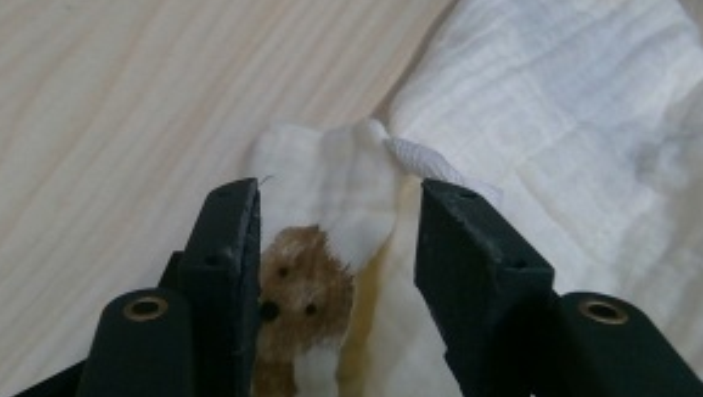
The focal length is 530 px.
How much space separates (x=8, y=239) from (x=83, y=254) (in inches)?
0.89

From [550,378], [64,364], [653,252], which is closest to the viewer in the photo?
[550,378]

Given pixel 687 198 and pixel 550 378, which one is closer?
pixel 550 378

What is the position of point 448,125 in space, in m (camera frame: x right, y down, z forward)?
(0.027, -0.021, 0.153)

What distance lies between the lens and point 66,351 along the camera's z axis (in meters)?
0.126

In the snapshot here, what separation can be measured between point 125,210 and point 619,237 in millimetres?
142

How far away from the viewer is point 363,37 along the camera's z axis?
18.8 cm

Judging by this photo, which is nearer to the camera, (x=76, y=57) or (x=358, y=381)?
(x=358, y=381)

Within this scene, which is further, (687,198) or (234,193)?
(687,198)

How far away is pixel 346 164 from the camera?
136 millimetres

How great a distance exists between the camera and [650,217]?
0.164m

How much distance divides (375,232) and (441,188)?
0.020m

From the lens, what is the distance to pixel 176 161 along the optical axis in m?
0.156

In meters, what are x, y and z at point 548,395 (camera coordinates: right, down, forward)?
(0.026, 0.026, 0.073)

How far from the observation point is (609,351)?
0.065m

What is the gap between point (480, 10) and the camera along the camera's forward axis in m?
0.183

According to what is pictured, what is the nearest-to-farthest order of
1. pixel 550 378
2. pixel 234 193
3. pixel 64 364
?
pixel 550 378
pixel 234 193
pixel 64 364

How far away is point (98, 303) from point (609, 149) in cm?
15.8

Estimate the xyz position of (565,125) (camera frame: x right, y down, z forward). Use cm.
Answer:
(6.6, -2.3, 17.3)

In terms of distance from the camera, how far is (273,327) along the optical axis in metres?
0.098

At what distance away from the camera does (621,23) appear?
0.202 meters

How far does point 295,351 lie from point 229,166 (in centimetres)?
7.5

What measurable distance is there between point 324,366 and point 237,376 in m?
0.024
